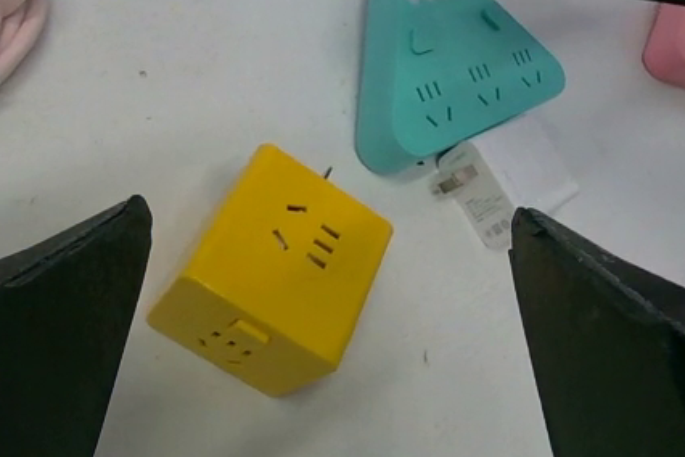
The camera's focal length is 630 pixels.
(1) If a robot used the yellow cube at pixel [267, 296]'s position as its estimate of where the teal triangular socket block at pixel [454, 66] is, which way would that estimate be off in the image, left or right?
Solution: left
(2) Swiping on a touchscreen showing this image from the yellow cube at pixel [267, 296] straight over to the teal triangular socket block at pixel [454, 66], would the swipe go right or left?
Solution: right
